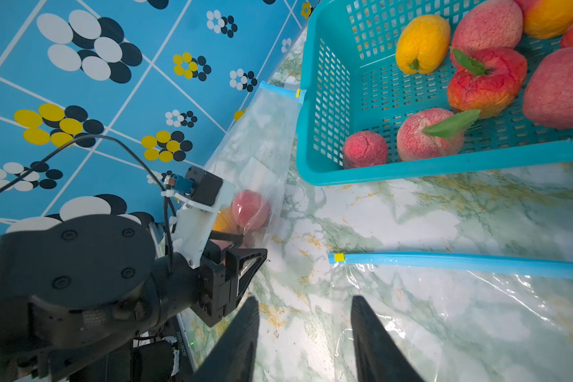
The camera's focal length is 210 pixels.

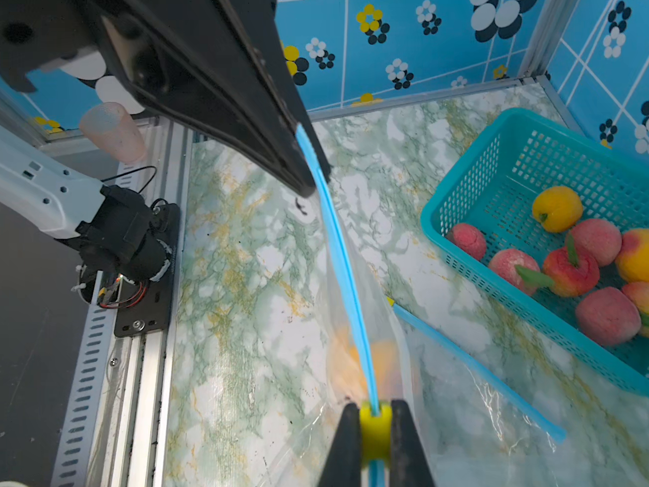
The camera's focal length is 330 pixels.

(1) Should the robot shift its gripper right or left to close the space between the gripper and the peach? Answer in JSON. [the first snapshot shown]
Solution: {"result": "right"}
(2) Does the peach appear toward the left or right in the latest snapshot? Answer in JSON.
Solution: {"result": "right"}
